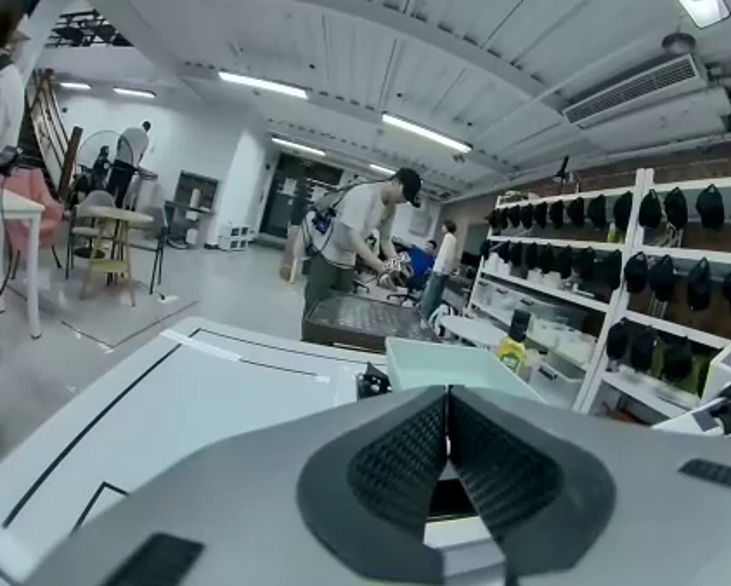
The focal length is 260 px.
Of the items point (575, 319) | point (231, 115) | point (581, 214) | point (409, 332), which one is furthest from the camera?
point (231, 115)

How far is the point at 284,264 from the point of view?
434.5 centimetres

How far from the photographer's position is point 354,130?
14.009ft

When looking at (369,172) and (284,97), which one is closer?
(284,97)

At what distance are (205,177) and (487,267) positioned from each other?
4867mm

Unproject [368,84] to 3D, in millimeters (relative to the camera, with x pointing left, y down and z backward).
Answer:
(113, -2554, -2714)

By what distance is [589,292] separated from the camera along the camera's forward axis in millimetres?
1532

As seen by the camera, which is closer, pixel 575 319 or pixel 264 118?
pixel 575 319

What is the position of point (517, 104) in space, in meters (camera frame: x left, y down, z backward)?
(-1.509, -2.025, -2.040)

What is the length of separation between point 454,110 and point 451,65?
32.42 inches

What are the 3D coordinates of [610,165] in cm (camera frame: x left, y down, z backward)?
(-242.6, -129.3, -170.2)

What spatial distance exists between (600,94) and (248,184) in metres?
5.721

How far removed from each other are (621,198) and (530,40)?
56.53 inches

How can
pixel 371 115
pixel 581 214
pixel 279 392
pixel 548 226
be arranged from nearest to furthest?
1. pixel 279 392
2. pixel 581 214
3. pixel 548 226
4. pixel 371 115

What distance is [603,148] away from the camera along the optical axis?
5.315 feet

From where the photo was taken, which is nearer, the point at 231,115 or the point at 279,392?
the point at 279,392

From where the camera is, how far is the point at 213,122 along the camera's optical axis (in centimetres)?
400.0

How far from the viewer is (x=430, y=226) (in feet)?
16.186

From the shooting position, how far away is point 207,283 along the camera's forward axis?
315.6 cm

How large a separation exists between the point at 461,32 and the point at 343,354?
2.480 meters

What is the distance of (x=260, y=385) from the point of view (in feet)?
1.374

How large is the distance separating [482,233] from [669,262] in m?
3.218

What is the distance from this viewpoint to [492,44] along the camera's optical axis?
1.406 meters
